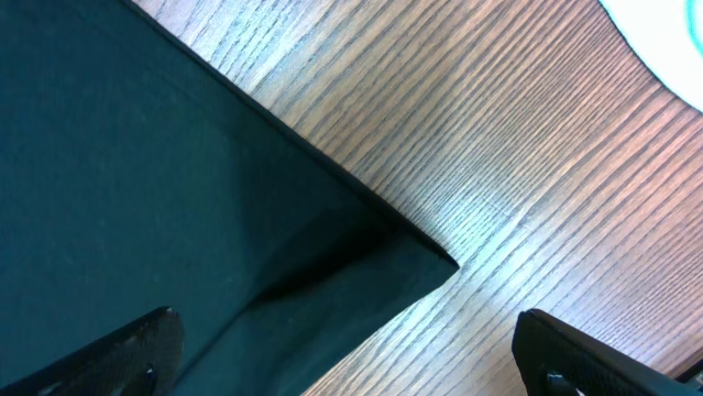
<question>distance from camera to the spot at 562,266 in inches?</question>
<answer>9.1 inches</answer>
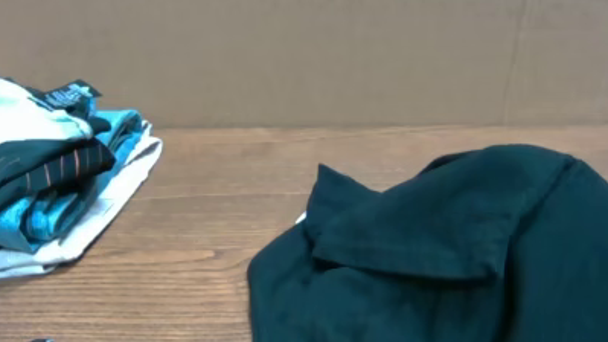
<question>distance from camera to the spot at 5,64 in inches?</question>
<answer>23.7 inches</answer>
